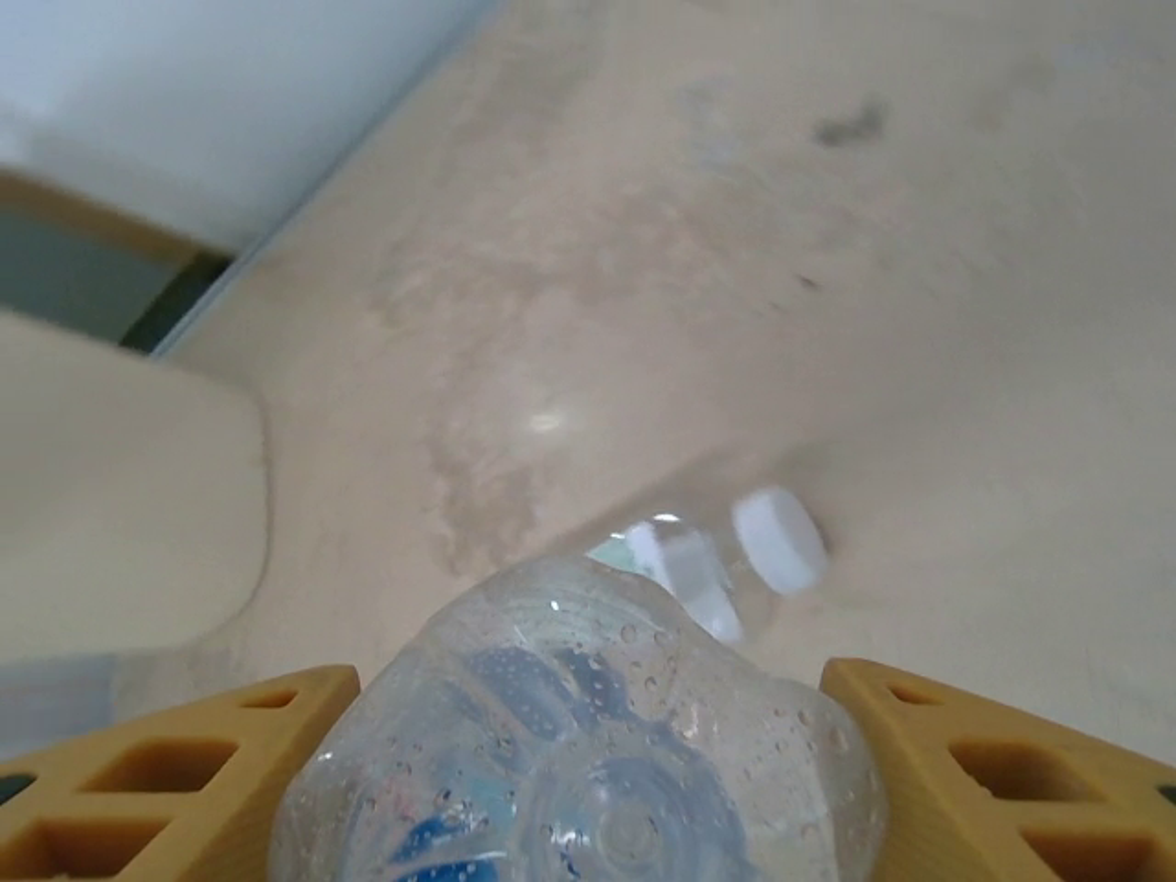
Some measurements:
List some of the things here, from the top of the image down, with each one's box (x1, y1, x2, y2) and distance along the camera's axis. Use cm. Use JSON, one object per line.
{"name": "beige plastic bin", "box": [0, 312, 266, 665], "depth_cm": 49.0}
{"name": "small bottle white cap", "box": [731, 487, 829, 595], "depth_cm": 26.6}
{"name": "small bottle white cap", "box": [625, 522, 744, 643], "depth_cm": 29.7}

